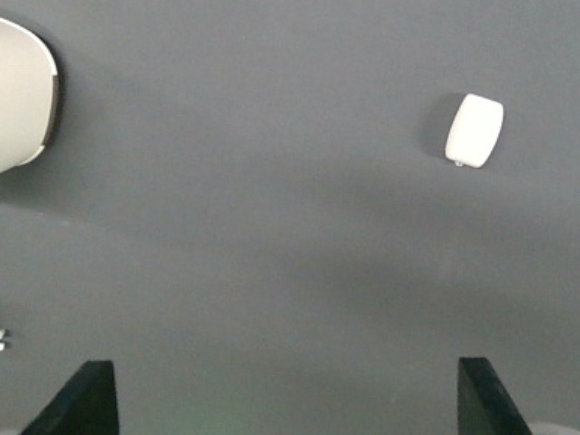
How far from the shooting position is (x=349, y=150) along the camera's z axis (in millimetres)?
553

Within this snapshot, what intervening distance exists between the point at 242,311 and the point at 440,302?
0.676 feet

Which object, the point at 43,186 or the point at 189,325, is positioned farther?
the point at 189,325

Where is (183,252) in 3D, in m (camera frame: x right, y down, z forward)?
(-0.108, 0.036, 0.613)

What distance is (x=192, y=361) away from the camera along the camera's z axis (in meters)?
0.66

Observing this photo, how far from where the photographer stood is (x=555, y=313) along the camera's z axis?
58.8 cm

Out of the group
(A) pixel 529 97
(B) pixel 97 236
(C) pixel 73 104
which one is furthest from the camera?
(B) pixel 97 236

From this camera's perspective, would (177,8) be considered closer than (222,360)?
Yes

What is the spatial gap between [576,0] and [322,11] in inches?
8.72

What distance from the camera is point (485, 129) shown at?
20.06 inches

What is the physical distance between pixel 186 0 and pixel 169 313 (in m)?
0.32

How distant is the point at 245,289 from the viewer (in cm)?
61.9

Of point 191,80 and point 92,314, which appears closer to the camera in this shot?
point 191,80

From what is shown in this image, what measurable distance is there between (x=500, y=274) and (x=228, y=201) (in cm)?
28.1

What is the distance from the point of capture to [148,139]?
1.879 ft

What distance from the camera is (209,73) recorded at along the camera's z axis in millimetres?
542

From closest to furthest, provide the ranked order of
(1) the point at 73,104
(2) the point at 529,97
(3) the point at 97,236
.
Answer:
(2) the point at 529,97
(1) the point at 73,104
(3) the point at 97,236

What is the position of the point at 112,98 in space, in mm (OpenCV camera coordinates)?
(-169, -114, 562)

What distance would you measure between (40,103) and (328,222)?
11.34 inches

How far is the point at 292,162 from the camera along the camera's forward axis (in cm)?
56.4

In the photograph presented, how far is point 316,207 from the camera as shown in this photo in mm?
578

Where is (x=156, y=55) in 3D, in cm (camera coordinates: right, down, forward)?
(-12.4, -15.1, 54.2)

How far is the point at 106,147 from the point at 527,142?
0.40 m
